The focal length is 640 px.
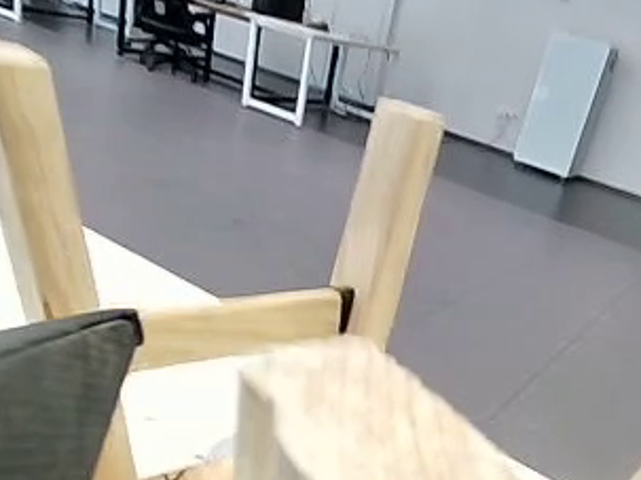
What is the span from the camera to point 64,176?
218 millimetres

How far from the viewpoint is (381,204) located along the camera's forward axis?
0.871ft

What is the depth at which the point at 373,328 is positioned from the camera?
28.0cm

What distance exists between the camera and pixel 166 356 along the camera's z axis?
24.2 centimetres

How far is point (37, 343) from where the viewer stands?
8.3cm

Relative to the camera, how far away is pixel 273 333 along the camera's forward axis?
0.266 metres

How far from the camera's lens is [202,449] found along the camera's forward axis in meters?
0.391

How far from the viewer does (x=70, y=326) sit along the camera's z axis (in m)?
0.092
